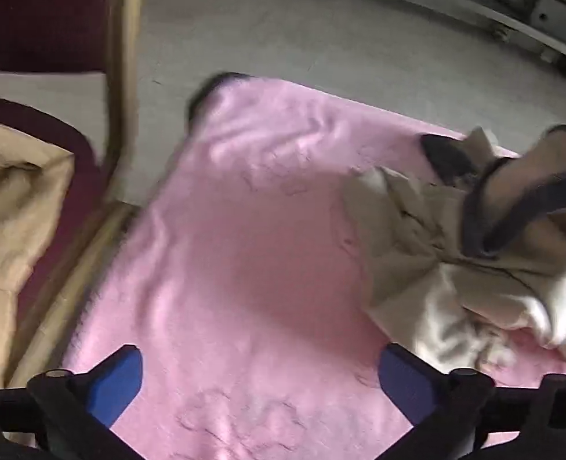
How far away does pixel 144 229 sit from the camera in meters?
0.339

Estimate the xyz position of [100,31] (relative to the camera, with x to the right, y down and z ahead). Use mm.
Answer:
(-156, -175, 324)

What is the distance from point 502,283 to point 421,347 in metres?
0.073

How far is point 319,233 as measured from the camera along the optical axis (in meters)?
0.364

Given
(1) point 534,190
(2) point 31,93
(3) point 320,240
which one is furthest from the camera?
(2) point 31,93

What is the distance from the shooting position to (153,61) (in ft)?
4.111

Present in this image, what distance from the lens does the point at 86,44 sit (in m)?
0.332

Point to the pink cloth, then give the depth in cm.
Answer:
[260,246], 34.6 cm

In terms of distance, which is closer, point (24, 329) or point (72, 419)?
point (72, 419)

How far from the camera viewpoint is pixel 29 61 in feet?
1.130

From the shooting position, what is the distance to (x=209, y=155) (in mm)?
408

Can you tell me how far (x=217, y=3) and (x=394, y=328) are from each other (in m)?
1.721

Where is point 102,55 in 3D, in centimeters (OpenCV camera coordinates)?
(-15.8, -15.7, 33.8)

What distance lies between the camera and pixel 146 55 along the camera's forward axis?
1.270m

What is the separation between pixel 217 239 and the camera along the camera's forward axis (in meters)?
0.344

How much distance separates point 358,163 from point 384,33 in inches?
58.41

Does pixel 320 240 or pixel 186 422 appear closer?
pixel 186 422

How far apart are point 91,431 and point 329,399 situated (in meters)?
0.226
